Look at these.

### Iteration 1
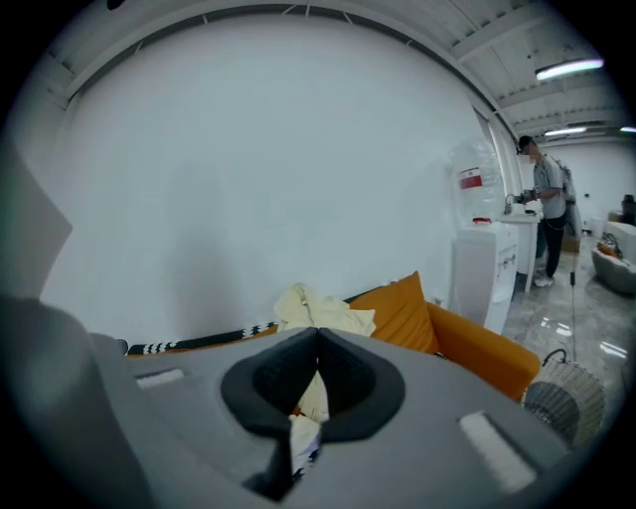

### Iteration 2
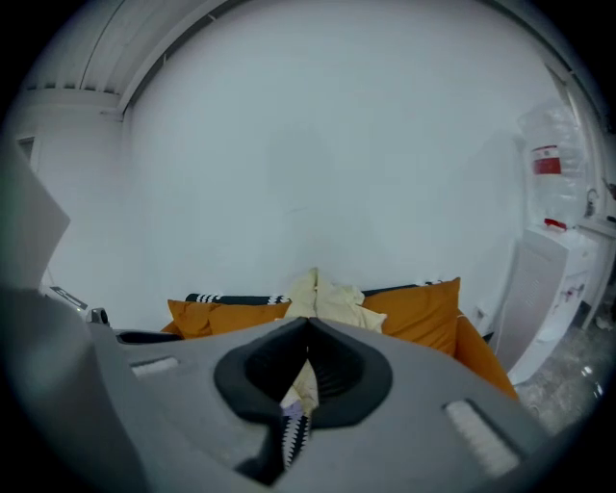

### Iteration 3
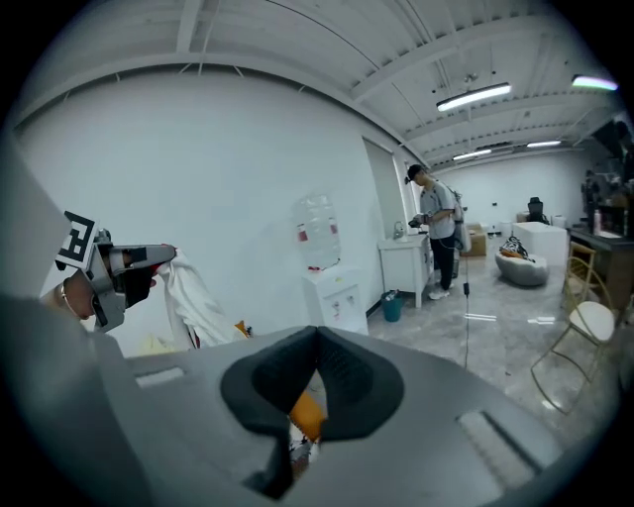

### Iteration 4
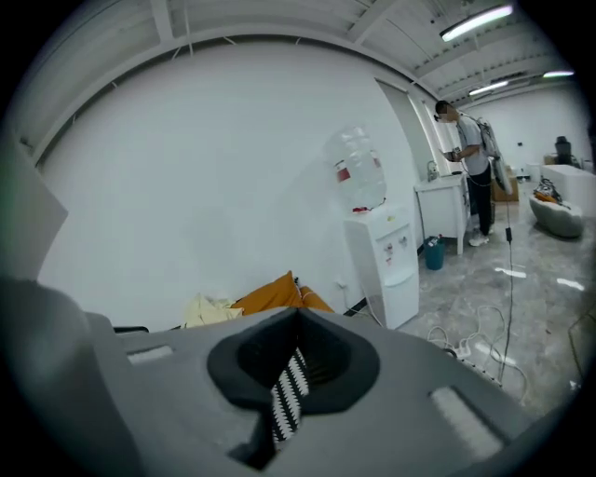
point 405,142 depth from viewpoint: 120.6 cm.
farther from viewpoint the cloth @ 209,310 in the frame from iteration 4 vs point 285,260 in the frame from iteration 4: Point 285,260 in the frame from iteration 4.
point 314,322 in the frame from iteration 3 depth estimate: 101.6 cm.
